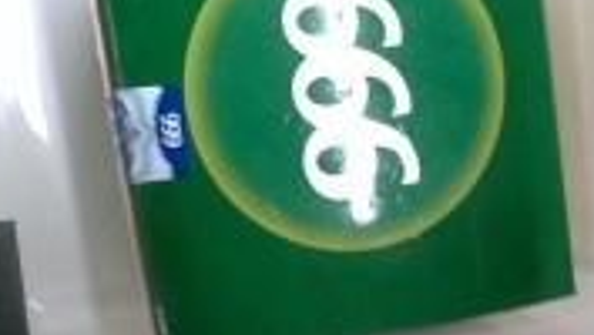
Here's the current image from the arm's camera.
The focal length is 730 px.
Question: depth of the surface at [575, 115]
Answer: 212 millimetres, roughly.

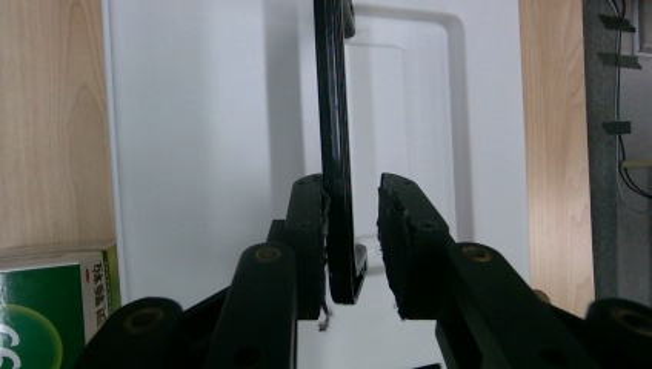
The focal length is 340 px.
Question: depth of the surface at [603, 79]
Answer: 1226 millimetres, roughly.

